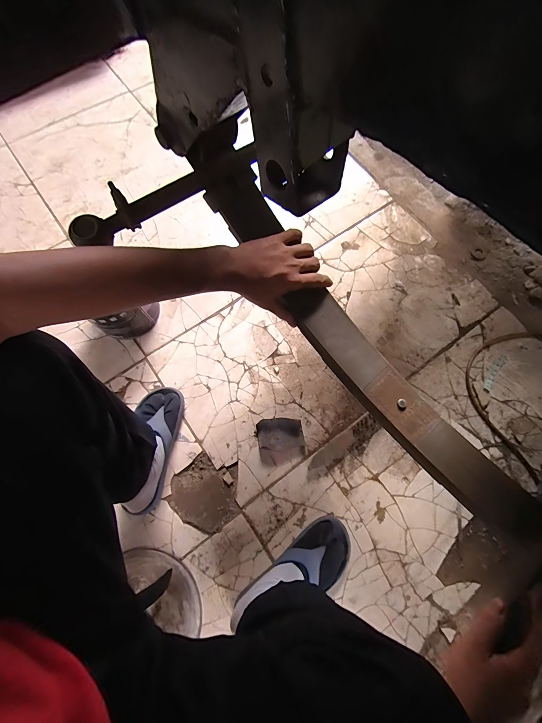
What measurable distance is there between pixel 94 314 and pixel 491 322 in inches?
32.60

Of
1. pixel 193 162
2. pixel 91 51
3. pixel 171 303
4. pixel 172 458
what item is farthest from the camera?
pixel 171 303

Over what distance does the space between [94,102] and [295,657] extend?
49.50 inches

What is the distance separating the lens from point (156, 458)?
55.0 cm

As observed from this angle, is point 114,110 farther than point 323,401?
Yes

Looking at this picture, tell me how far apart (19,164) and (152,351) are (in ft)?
2.08

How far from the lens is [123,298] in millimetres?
292

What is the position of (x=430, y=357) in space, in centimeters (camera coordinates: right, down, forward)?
(37.7, -0.8, 70.3)

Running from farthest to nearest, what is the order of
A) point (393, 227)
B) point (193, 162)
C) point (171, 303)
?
1. point (393, 227)
2. point (171, 303)
3. point (193, 162)

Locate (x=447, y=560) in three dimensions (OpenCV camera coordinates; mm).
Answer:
(355, 400, 600)

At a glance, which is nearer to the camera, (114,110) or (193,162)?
(193,162)

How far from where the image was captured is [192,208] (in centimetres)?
78.6

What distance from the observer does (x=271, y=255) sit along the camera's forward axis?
380 mm

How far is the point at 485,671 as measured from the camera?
283mm

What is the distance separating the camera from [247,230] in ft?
1.52

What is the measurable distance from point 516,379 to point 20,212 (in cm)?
128.2

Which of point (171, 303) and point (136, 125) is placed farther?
point (136, 125)

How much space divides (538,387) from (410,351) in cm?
28.8

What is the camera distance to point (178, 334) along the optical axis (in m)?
0.71

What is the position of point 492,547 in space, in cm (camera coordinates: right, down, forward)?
(45.1, 37.8, 60.6)

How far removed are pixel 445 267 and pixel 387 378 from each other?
49.9 cm

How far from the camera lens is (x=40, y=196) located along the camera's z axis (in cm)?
77.8

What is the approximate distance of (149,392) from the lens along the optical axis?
0.67 metres
